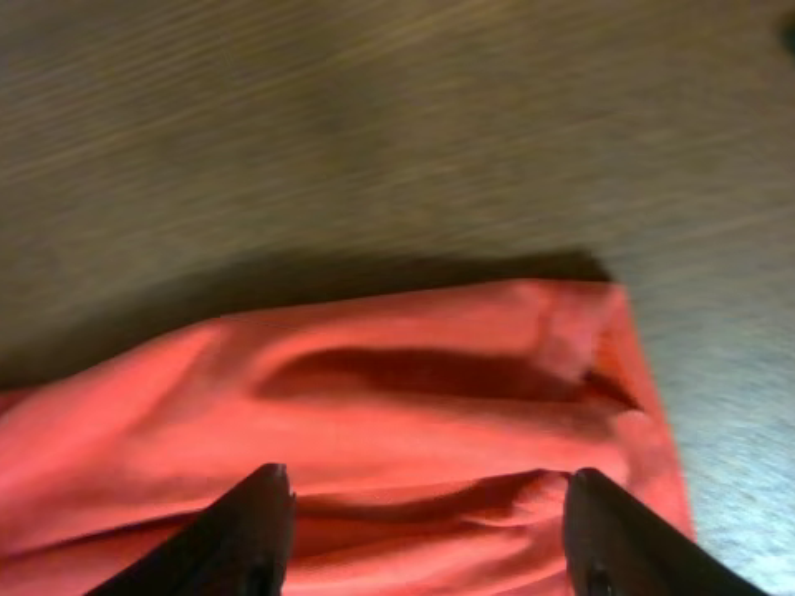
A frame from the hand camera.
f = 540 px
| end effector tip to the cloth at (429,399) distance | 0.066 meters |
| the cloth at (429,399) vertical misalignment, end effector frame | 0.024 meters down |
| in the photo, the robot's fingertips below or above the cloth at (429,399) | below |
